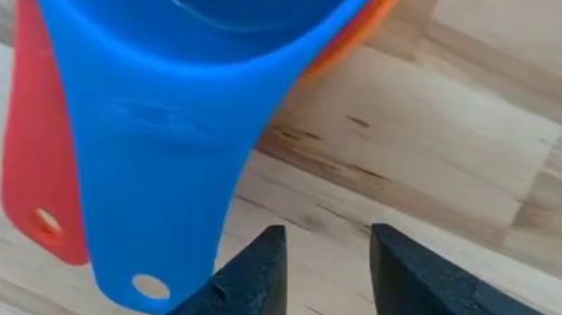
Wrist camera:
Should the end effector go left or right so it's aligned with the blue measuring cup? Answer in a sentence. Measured against the claw, the blue measuring cup lies left.
What is the projected distance from the fingertips to the blue measuring cup along the approach direction? Answer in a sentence. The gripper's remaining advance to be level with the blue measuring cup is 4.5 centimeters.
